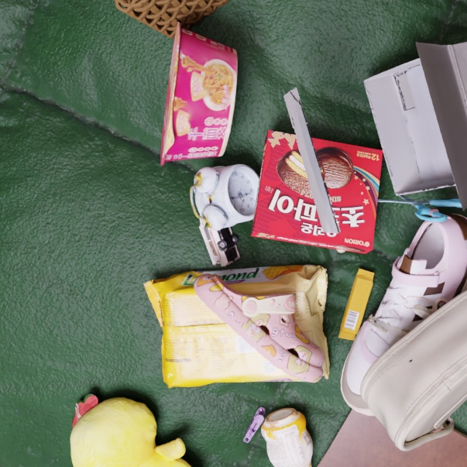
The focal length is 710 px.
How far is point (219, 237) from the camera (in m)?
0.946
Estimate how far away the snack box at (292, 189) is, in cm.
92.0
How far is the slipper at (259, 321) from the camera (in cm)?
87.7
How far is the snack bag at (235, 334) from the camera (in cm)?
95.7
